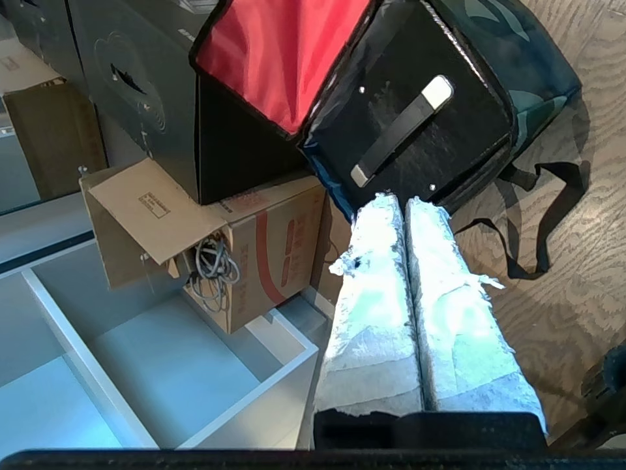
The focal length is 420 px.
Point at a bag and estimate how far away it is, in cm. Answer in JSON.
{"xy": [411, 89], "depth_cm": 46.5}
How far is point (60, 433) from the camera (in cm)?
100.8
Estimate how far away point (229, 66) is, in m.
0.55
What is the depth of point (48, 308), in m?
0.85
